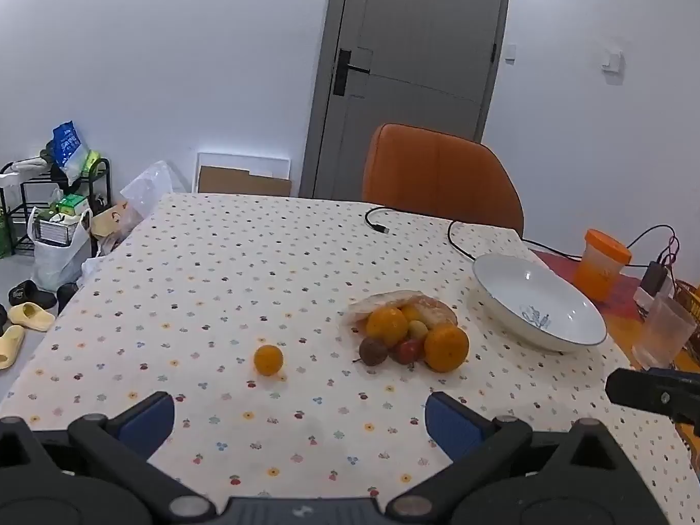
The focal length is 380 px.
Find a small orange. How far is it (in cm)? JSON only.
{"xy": [446, 342], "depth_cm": 31.5}
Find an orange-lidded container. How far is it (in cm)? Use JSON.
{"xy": [606, 255], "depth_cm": 48.7}
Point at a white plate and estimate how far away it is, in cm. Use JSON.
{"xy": [543, 308], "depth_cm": 45.3}
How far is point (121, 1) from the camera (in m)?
1.220
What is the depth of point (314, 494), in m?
0.217
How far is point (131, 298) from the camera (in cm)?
35.6
